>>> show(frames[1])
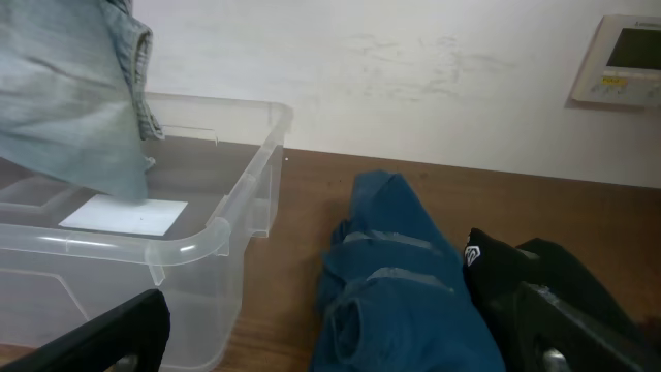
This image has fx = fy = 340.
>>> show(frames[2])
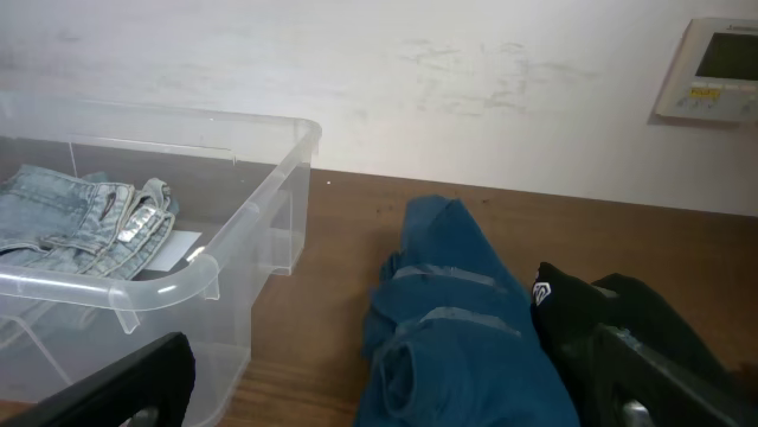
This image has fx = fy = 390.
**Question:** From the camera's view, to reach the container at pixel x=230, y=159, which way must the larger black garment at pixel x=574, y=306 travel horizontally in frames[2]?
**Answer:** left

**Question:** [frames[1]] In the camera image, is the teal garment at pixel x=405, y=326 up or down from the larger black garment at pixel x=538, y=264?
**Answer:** down

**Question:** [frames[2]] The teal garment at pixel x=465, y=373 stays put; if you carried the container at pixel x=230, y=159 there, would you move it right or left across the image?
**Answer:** right

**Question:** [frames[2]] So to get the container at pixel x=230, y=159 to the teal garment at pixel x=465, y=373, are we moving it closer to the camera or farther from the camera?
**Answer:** closer

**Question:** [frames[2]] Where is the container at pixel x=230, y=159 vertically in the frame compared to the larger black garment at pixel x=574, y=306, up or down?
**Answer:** up

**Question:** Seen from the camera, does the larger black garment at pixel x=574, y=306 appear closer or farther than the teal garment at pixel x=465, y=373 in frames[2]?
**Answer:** farther

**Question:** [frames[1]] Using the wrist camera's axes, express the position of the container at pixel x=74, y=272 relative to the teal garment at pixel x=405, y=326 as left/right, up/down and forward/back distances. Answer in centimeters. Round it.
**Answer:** 20 cm to the left / 3 cm up / 0 cm back

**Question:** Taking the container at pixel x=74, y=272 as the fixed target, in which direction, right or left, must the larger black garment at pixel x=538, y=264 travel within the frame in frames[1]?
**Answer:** left

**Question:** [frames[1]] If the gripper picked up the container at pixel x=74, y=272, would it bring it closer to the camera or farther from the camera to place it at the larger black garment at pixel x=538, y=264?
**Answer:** farther

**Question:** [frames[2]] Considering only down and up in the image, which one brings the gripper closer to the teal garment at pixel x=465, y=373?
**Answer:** down

